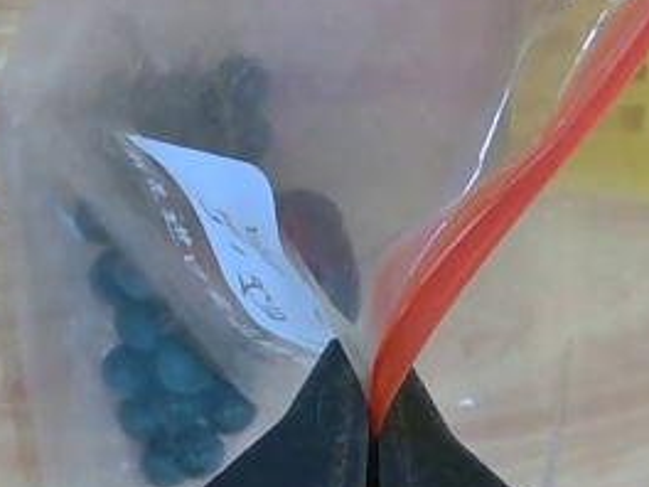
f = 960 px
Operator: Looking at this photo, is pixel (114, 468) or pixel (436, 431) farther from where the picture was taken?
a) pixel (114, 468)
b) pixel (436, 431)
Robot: a
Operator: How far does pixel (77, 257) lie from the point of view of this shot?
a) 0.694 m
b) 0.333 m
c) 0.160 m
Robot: b
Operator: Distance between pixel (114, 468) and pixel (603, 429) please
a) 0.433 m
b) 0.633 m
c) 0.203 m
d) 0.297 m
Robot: c
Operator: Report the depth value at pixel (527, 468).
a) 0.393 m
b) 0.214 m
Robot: a
